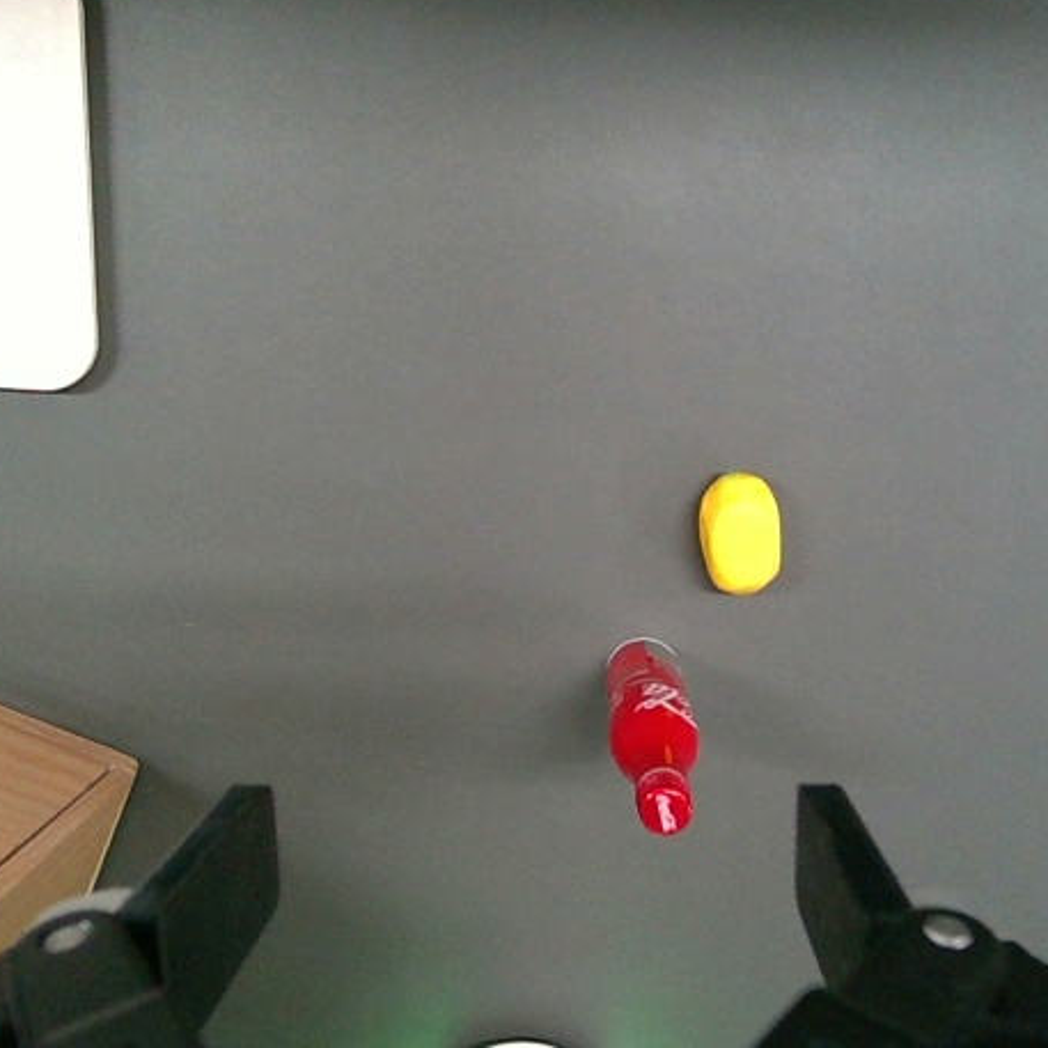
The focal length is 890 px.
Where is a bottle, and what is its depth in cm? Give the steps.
Position in the image: (654, 732)
Edge pixels: (610, 741), (697, 735)
Size in the image = sqrt((697 - 610)^2 + (741 - 735)^2) = 87 px
Real size: about 5.0 cm
Distance = focal length * real size / size in the image = 890 * 5.0 / 87 = 51.1 cm
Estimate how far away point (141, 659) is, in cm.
61.6
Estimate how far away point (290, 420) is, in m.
0.586
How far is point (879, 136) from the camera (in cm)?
55.9
